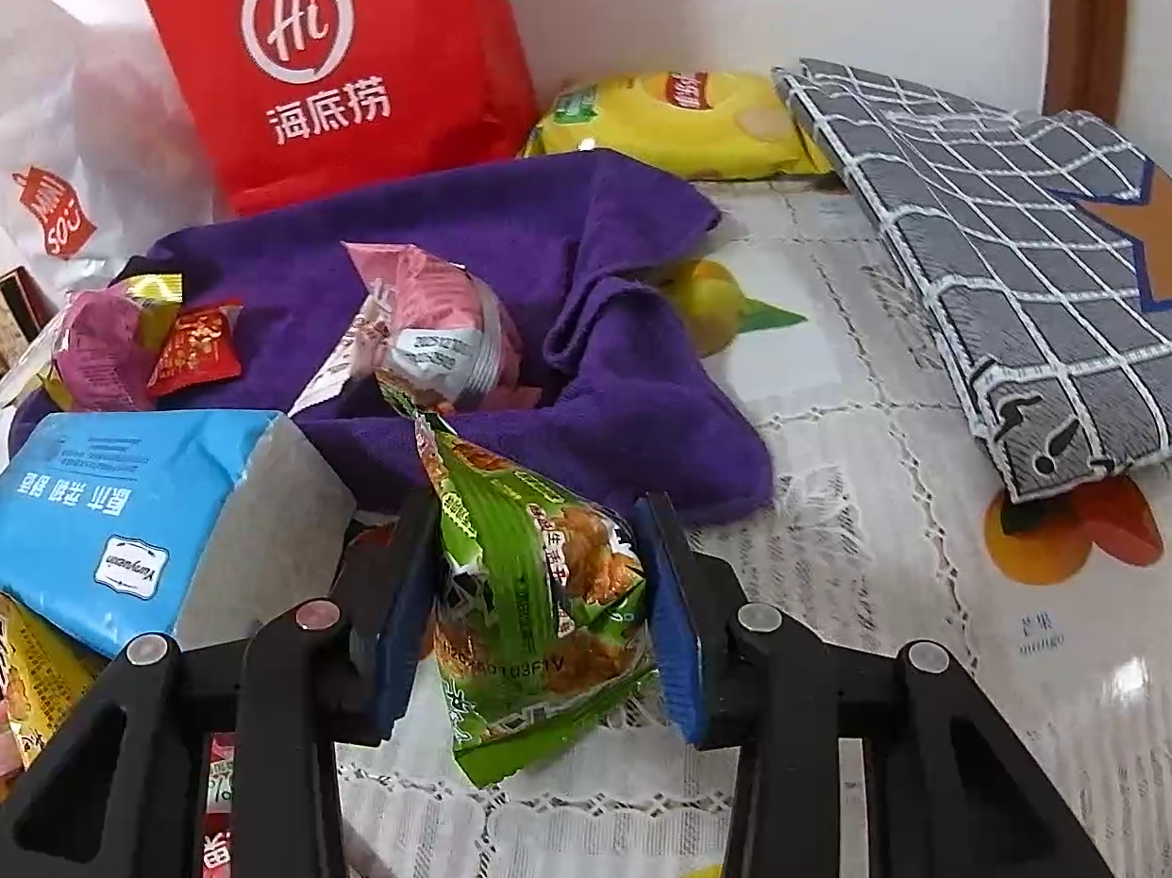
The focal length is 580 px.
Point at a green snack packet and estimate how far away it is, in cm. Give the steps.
Pixel: (540, 634)
Opposite edges: (447, 578), (632, 541)
Apparent size = √((632 - 447)² + (578 - 541)²) = 189 px
Real size ≈ 3.3 cm
Distance from the camera = focal length · real size / apparent size = 580 · 3.3 / 189 = 10.1 cm
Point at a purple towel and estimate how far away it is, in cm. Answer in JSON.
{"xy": [629, 417], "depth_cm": 16.3}
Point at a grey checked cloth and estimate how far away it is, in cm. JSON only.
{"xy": [1007, 315], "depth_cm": 15.5}
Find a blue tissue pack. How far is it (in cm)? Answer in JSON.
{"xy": [189, 527], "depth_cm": 12.6}
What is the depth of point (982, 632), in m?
0.110
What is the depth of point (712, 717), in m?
0.061
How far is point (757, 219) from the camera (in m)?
0.282
